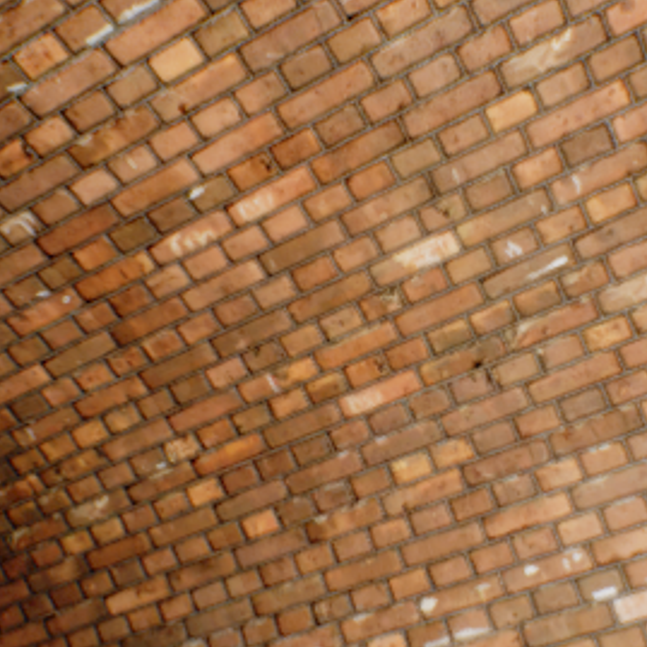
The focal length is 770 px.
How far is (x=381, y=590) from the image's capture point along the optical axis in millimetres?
2647

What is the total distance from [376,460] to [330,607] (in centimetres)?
57

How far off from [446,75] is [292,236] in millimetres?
694

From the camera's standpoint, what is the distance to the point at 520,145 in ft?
7.37

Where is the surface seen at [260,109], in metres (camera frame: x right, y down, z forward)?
(-0.17, -0.62, 2.33)

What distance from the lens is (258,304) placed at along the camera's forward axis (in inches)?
104

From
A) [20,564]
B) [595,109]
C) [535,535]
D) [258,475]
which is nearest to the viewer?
[595,109]

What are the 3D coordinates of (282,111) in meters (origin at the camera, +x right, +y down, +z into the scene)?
(-0.10, -0.61, 2.33)

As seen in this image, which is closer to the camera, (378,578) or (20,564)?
(378,578)

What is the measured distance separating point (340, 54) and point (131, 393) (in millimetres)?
1423

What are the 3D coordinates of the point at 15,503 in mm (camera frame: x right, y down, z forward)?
(-1196, 724, 3195)

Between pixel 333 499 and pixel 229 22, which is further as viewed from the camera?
pixel 333 499

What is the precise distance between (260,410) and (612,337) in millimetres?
1233

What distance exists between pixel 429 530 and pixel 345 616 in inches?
17.9

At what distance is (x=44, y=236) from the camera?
2.67 meters

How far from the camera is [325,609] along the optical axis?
2732 mm

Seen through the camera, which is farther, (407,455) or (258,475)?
(258,475)

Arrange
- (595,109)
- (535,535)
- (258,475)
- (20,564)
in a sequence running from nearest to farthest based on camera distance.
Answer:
(595,109) < (535,535) < (258,475) < (20,564)

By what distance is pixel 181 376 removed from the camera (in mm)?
2815

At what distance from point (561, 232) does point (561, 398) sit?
0.53 m

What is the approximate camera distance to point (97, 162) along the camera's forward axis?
249 centimetres

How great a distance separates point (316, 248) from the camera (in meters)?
2.52

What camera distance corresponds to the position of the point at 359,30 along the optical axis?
2.17 m
